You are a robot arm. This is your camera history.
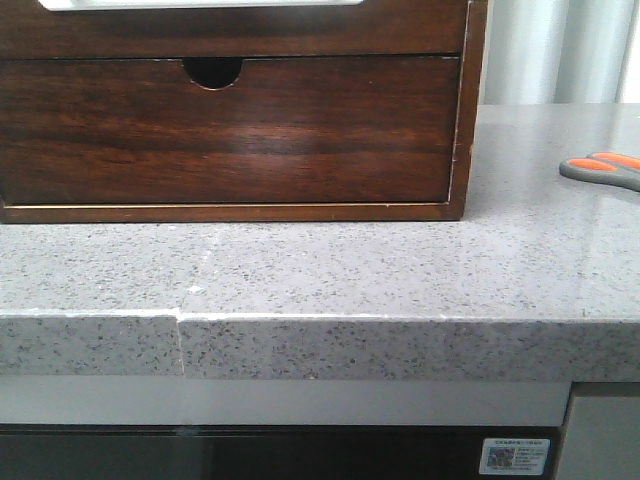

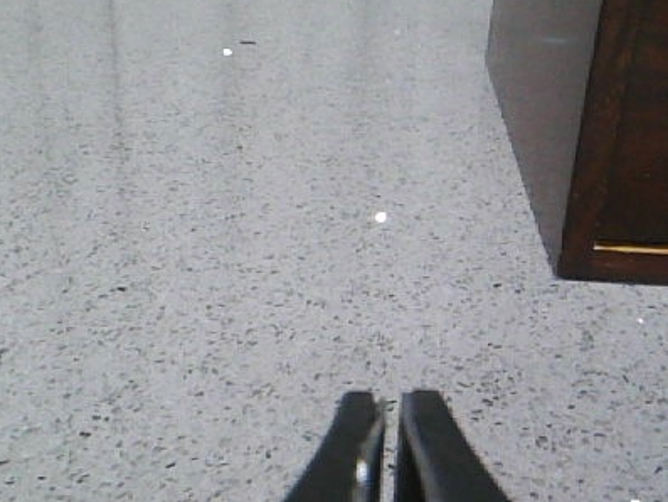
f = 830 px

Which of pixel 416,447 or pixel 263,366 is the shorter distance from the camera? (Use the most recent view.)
pixel 416,447

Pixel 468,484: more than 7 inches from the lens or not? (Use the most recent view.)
Nope.

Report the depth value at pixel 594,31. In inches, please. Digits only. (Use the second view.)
9.8

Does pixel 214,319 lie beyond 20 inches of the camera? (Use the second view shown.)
Nope.

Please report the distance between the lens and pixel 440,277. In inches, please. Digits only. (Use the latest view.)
11.6

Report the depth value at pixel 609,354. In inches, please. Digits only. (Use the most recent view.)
10.1

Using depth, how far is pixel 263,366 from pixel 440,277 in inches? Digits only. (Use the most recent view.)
3.0

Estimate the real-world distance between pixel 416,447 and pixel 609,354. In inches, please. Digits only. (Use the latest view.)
7.1

